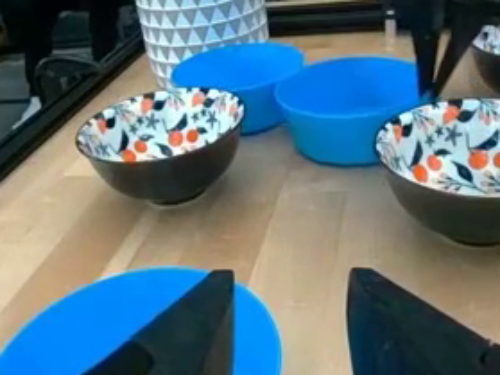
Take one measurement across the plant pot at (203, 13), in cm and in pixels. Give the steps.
True size ≈ 12.4 cm
Edge pixels: (142, 26), (264, 5)
Apparent size = √((264 - 142)² + (26 - 5)²) = 124 px
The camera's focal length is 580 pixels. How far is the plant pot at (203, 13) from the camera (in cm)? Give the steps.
Distance from the camera = focal length × true size / apparent size = 580 × 12.4 / 124 = 58.0 cm
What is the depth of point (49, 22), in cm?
220.7
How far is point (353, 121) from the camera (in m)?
0.41
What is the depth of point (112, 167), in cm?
38.3
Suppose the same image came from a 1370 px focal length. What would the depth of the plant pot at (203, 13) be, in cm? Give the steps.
Distance from the camera = focal length × true size / apparent size = 1370 × 12.4 / 124 = 137.0 cm
